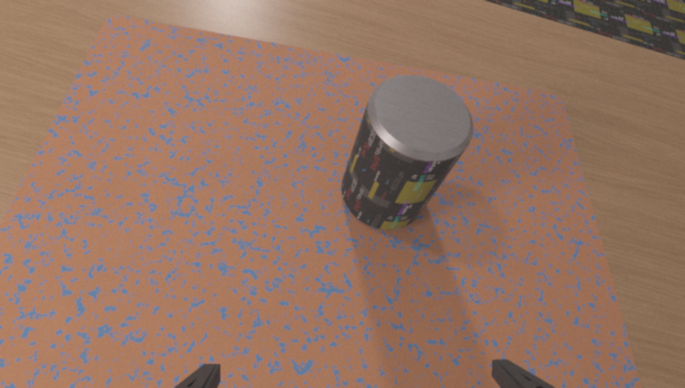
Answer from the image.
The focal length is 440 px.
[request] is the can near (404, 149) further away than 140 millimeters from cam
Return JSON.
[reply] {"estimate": true}
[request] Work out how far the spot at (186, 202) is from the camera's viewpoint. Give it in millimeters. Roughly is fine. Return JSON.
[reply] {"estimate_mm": 348}
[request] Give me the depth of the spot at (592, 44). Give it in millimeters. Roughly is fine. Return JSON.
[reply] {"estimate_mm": 553}
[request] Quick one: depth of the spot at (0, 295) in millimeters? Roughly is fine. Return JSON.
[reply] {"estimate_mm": 291}
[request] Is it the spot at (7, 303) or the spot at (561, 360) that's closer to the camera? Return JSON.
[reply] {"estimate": "spot at (7, 303)"}
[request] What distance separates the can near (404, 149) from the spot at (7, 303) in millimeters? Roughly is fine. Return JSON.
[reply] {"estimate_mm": 279}
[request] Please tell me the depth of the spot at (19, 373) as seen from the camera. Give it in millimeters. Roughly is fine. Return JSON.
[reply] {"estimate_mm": 271}
